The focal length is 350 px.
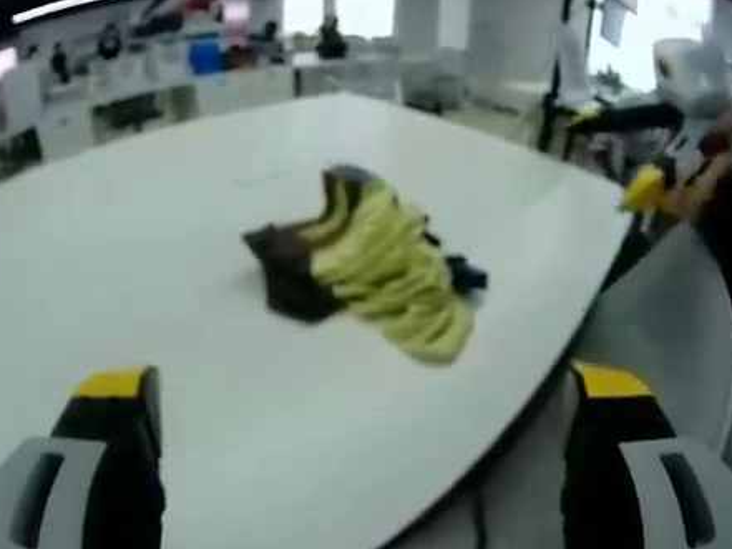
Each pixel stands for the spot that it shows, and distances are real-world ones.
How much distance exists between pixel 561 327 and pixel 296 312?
306mm

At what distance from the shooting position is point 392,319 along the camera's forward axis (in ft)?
1.226

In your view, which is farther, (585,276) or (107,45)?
(107,45)

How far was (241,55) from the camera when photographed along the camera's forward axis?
209.2cm

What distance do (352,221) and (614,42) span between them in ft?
5.953

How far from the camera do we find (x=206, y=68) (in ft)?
6.644

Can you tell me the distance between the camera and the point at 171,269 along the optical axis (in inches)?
16.45

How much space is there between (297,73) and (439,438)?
114.57 inches

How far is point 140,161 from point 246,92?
1.808 meters

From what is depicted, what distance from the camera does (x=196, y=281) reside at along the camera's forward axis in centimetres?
40.5

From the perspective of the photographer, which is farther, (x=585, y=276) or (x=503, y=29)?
(x=503, y=29)

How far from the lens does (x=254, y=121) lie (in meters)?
0.968

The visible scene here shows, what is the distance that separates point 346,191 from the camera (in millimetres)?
442

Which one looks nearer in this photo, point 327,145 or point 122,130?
point 327,145

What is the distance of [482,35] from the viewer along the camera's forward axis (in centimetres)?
394.2

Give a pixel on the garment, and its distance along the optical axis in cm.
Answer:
(369, 271), 38.5 cm

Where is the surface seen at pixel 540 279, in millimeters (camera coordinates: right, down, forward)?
(236, 13, 441)

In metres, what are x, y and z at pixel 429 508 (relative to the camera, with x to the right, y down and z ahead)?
(0.048, 0.181, 0.224)
